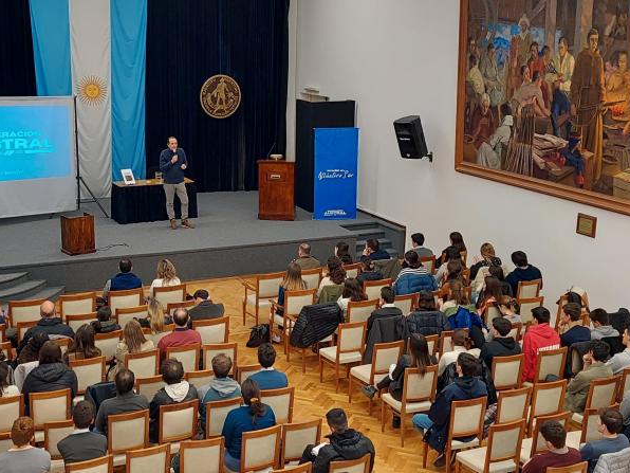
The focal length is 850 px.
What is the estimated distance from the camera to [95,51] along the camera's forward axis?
16457 mm

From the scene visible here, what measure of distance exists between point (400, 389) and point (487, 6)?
667 cm

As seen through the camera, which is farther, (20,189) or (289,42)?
(289,42)

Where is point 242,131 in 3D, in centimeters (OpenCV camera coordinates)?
(-157, -227, 1848)

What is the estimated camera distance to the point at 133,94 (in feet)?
56.2

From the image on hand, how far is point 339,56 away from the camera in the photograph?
16471 millimetres

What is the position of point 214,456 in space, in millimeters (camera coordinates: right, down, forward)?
(-737, 1604, 6217)

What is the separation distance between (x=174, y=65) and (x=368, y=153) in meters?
4.74

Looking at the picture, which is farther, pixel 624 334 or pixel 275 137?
pixel 275 137

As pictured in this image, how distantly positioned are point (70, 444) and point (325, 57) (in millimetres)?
12311

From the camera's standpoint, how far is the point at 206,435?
22.4ft

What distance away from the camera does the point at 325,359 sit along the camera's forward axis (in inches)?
381

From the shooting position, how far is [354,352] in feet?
30.1

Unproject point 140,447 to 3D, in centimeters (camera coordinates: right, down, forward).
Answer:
(-137, 164, 664)

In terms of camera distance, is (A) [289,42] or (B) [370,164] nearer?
(B) [370,164]

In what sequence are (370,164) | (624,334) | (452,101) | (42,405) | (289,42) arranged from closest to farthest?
(42,405)
(624,334)
(452,101)
(370,164)
(289,42)

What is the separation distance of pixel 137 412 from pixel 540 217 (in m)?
6.97

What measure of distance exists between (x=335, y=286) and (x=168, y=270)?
2.00 m

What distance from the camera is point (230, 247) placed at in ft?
44.2

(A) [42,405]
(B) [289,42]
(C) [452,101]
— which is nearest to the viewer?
(A) [42,405]

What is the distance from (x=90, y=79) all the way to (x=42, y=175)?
2593mm

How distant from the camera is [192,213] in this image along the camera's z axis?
1548 cm

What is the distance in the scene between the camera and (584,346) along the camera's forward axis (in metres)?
8.04
